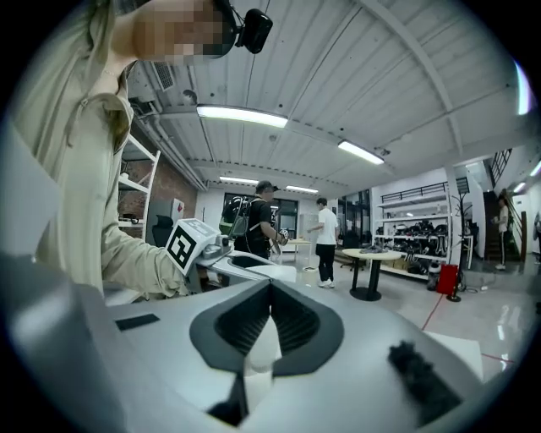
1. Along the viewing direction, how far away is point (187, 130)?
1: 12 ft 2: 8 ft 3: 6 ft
3
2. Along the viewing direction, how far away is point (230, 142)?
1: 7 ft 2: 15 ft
1
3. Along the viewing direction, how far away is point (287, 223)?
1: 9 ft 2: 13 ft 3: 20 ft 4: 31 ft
2
